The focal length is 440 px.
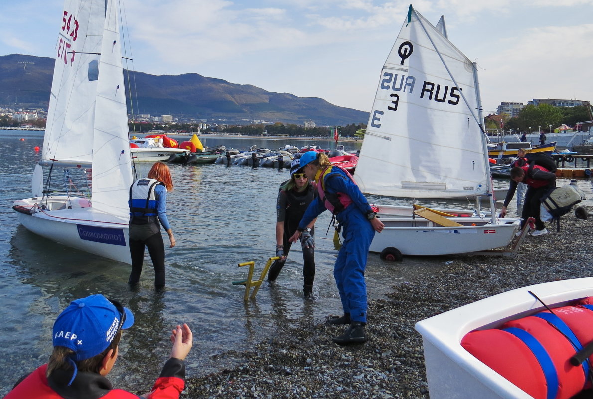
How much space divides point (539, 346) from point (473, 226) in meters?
7.24

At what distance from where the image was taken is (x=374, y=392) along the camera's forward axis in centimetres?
397

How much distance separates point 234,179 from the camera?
31625 mm

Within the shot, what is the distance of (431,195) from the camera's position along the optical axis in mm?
10516

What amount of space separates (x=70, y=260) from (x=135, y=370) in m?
5.72

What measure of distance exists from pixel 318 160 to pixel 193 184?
2345 centimetres

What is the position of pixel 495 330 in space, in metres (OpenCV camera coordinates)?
(1.23, 0.81, 2.74)

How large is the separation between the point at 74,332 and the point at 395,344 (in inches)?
150

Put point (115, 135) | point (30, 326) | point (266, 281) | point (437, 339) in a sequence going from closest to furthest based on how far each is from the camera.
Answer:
point (437, 339), point (30, 326), point (266, 281), point (115, 135)

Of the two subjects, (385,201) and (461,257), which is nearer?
(461,257)

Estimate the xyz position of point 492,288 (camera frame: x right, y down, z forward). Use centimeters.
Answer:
(323, 147, 734)

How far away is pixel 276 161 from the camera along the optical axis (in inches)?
1752

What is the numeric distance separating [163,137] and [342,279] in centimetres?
5085

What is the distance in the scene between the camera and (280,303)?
693cm

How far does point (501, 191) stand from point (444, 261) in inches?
457

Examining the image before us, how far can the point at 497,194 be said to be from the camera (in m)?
19.7

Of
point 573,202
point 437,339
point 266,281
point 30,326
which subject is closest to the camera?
point 437,339

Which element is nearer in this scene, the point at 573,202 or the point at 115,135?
the point at 115,135

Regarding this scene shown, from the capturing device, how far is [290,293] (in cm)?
743

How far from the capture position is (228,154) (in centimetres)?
4794

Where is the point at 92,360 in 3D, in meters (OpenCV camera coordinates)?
(-0.92, 0.73, 2.02)

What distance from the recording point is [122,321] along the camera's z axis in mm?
2209

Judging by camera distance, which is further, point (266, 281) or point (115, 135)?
point (115, 135)
